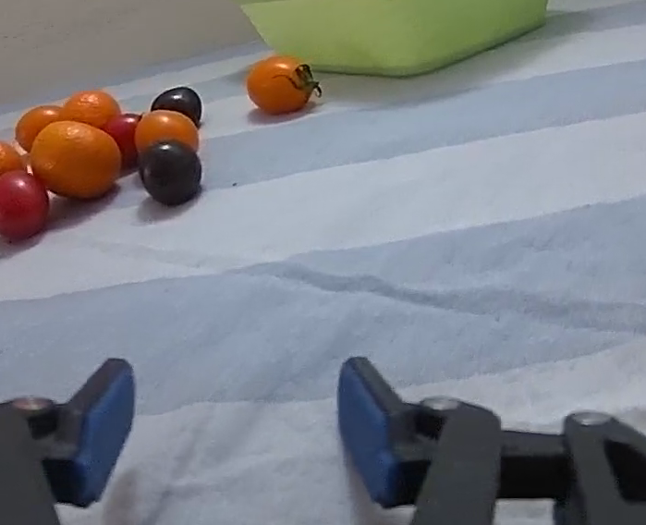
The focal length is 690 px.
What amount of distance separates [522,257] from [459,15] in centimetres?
18.2

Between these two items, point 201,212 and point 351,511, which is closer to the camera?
point 351,511

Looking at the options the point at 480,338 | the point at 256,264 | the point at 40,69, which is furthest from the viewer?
the point at 40,69

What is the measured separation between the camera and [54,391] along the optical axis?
186 millimetres

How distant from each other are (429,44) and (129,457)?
0.830 feet

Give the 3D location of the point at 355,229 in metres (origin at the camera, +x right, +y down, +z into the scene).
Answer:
(0.011, -0.011, 0.228)

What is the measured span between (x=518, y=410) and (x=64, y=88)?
505 mm

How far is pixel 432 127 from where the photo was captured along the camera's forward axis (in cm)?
28.2

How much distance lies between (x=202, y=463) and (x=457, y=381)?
0.209 feet

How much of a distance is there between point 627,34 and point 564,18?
0.176ft

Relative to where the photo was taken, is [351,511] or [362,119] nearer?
[351,511]

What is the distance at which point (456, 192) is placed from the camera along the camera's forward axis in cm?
23.4

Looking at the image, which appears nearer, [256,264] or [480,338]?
[480,338]

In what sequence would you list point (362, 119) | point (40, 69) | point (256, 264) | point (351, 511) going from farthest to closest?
point (40, 69) → point (362, 119) → point (256, 264) → point (351, 511)

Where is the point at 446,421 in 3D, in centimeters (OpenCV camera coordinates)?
(1.8, 2.2, 9.4)

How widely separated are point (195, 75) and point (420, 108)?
8.40 inches

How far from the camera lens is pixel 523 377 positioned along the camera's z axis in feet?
0.52

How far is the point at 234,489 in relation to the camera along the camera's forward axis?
0.15 metres

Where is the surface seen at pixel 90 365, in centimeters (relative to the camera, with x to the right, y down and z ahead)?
(-6.8, 3.1, 19.4)

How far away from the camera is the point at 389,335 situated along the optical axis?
18.2 centimetres

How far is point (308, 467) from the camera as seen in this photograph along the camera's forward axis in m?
0.15

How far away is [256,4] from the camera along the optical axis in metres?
0.38

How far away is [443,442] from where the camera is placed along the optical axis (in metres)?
0.09
